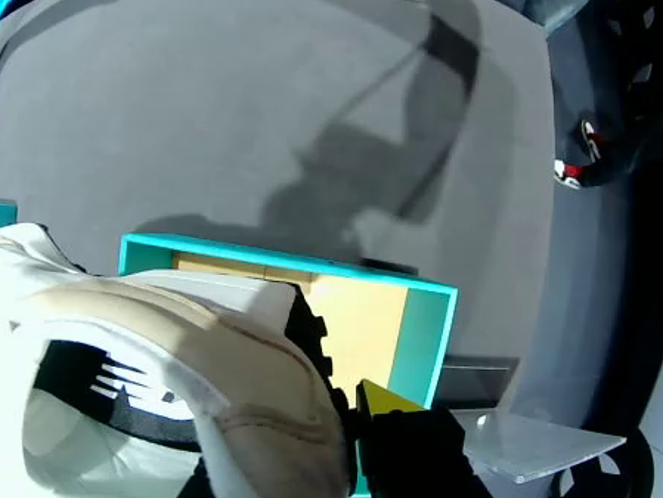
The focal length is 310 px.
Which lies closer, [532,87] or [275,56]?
[275,56]

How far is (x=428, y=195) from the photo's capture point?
1.505 ft

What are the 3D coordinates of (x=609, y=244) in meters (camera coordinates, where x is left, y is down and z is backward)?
(-1.809, -0.066, -1.445)

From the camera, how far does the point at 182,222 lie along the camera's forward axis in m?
0.424

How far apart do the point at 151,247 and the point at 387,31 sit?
19.67 inches

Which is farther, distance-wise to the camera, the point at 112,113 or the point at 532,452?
the point at 112,113

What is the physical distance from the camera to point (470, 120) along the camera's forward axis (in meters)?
0.461

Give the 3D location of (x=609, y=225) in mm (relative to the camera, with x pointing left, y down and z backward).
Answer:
(-1810, -194, -1443)

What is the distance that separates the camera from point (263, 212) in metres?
0.435

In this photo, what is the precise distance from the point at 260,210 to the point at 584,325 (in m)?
2.004

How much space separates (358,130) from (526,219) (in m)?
0.332

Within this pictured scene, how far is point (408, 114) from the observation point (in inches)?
17.75

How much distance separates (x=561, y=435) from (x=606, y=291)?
1.901 meters

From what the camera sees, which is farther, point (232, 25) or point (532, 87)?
point (532, 87)

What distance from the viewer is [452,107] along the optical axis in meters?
0.458

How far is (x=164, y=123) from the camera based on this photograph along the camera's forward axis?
0.415 meters

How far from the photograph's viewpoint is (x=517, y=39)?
0.468 meters
